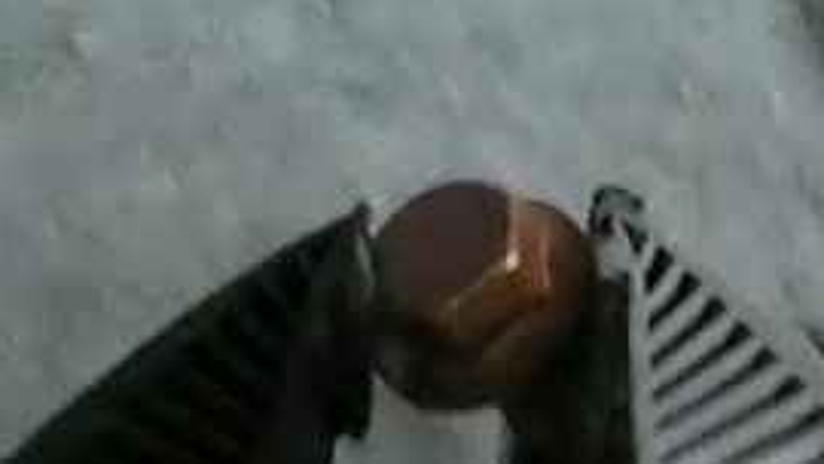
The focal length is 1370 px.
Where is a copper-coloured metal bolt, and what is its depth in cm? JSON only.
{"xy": [468, 297], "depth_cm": 12.1}
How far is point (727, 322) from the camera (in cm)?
11.3
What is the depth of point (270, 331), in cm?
11.5
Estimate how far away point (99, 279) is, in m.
0.24
